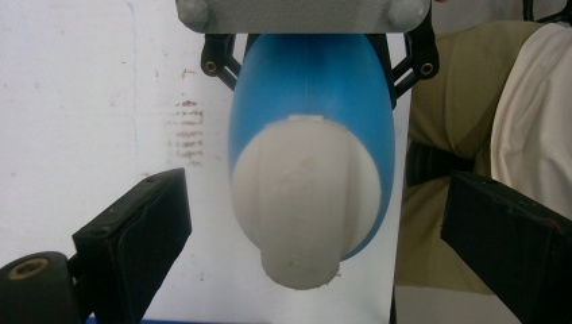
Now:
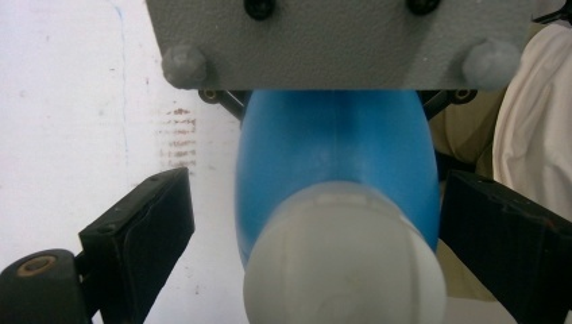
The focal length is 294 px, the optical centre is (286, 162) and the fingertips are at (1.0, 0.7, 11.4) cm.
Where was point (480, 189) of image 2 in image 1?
[470, 156]
